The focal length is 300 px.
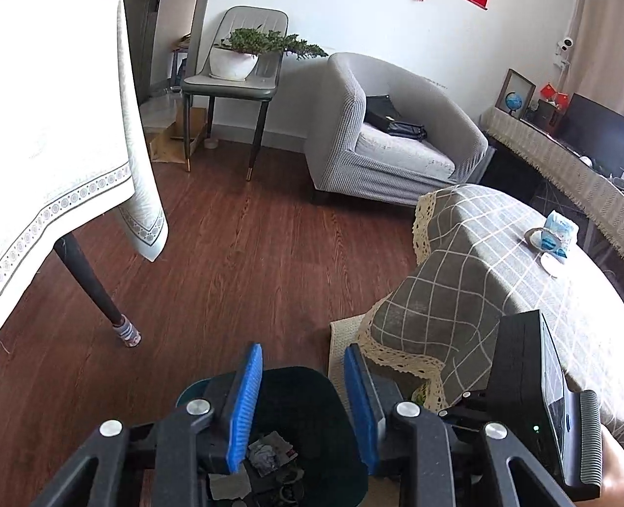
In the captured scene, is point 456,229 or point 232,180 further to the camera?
point 232,180

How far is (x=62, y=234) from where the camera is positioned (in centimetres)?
26.3

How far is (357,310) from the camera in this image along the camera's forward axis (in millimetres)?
903

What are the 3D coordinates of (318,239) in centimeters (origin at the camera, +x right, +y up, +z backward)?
(2.6, 5.0, -112.0)

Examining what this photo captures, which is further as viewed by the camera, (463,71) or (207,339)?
(463,71)

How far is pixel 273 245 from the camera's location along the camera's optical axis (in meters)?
1.039

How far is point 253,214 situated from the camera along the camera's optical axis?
115.0 cm

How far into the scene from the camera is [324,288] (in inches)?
37.11

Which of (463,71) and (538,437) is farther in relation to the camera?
(463,71)

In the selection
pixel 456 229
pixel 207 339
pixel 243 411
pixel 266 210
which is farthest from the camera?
pixel 266 210

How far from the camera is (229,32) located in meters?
1.186

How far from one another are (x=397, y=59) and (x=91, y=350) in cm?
185.1

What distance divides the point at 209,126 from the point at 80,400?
59.02 inches

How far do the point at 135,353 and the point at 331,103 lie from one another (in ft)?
3.470

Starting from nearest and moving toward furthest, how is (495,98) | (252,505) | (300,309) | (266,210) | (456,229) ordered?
(456,229) < (252,505) < (300,309) < (266,210) < (495,98)

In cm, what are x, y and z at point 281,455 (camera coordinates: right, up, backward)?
(-5.9, -40.2, -50.4)

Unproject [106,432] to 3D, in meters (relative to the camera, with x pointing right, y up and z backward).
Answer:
(-0.054, -0.046, -0.056)

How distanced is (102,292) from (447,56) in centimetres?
190.0

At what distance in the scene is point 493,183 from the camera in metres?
1.544

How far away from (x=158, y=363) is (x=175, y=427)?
0.679 metres

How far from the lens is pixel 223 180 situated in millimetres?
1303

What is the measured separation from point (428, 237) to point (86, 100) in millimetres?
478

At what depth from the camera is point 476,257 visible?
288mm
